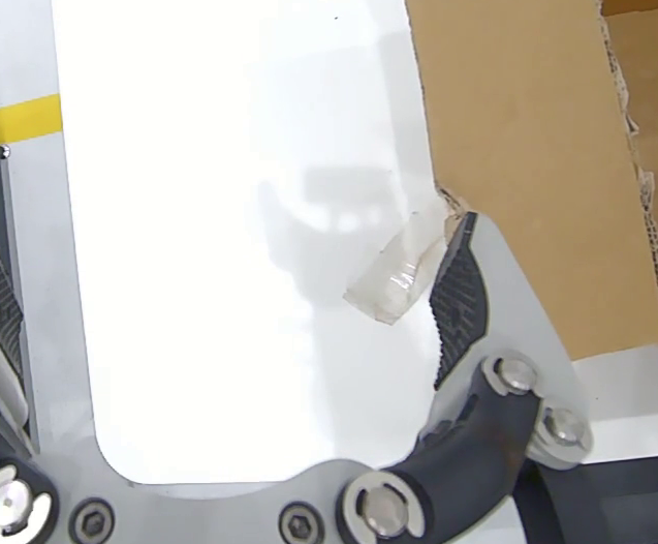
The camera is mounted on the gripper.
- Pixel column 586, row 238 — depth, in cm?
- ~28.6 centimeters.
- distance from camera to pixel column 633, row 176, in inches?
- ~11.8 inches.
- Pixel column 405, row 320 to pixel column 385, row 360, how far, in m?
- ~0.038 meters.
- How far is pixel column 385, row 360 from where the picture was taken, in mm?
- ~466 millimeters.
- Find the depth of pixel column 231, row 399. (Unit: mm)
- ~467 millimeters.
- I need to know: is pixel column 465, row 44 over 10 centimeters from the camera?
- Yes.
